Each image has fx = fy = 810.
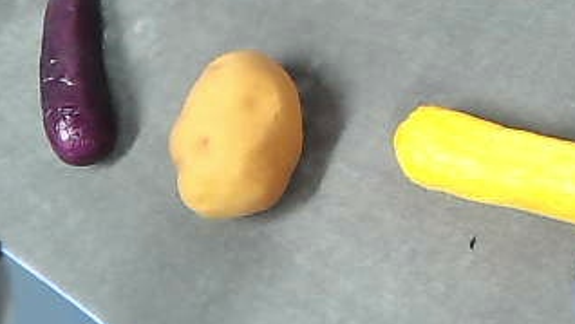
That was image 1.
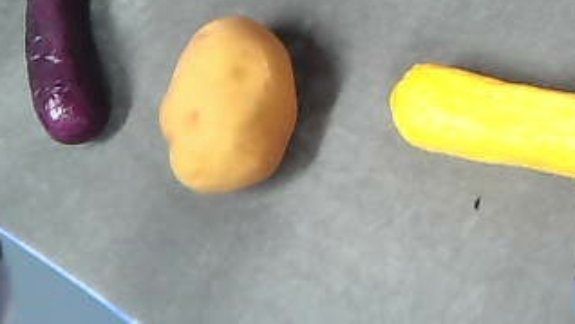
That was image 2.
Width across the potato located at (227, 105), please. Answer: 66 mm.
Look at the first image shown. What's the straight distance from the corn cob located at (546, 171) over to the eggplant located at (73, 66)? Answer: 279 mm.
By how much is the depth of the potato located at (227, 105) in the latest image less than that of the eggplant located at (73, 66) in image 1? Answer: 105 mm.
